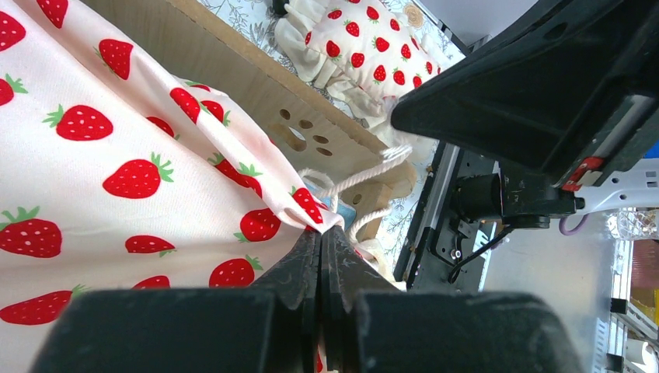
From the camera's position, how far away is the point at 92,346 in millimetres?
30

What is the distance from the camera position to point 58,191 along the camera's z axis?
0.467ft

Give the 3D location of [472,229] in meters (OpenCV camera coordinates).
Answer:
(0.206, 0.058, 0.488)

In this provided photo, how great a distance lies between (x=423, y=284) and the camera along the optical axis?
0.44 meters

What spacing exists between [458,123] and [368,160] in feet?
0.30

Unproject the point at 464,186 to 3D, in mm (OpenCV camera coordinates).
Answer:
(188, -6, 472)

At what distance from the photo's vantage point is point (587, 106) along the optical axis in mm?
137

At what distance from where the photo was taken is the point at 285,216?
5.14 inches

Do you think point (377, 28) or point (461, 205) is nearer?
point (377, 28)

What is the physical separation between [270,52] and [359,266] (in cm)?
34.4

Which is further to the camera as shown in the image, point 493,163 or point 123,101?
point 493,163

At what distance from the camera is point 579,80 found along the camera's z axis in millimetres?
139

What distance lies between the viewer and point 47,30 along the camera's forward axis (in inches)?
6.03

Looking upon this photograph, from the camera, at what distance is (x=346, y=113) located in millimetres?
417

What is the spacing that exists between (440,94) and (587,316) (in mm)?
689

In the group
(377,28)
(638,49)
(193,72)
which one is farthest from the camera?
(377,28)

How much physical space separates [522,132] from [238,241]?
0.15 meters

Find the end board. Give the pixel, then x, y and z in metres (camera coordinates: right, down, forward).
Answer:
(349, 148), at (0.013, -0.031, 0.246)

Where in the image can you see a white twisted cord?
(361,177)
